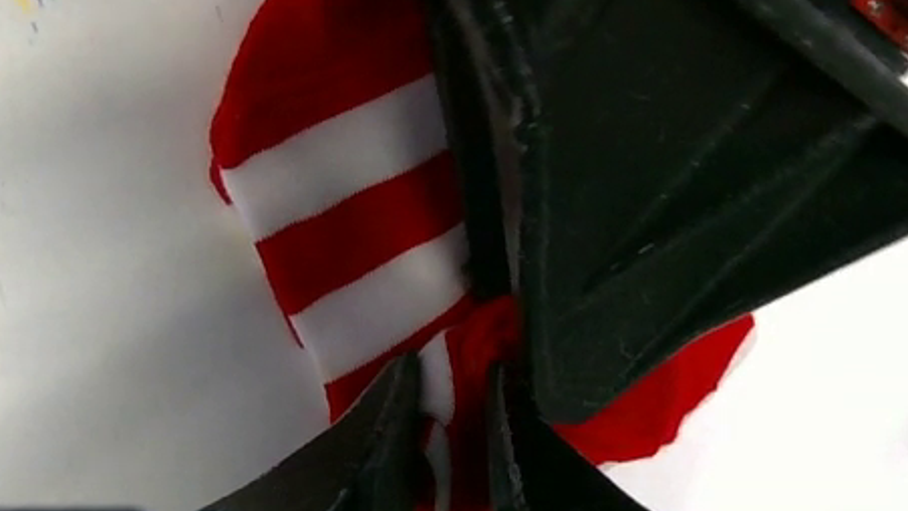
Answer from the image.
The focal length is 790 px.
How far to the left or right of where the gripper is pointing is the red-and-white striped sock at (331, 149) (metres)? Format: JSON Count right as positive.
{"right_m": -0.023}
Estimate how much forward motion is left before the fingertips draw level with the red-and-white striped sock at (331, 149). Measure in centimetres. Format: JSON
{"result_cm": 2.8}
